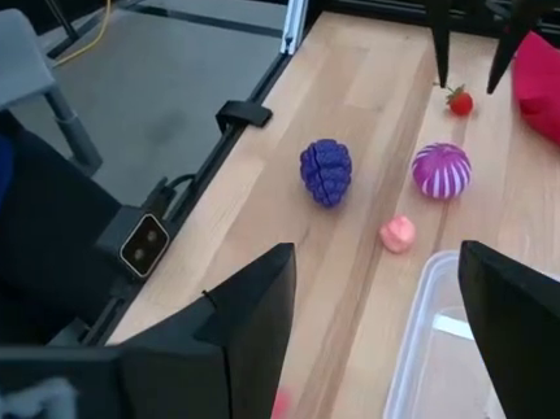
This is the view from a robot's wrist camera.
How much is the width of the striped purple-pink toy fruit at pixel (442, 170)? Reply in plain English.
Approximately 52 mm.
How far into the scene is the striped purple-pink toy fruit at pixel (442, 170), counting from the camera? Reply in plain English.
Close to 371 mm.
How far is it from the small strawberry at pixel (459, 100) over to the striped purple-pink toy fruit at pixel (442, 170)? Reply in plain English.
The distance is about 126 mm.
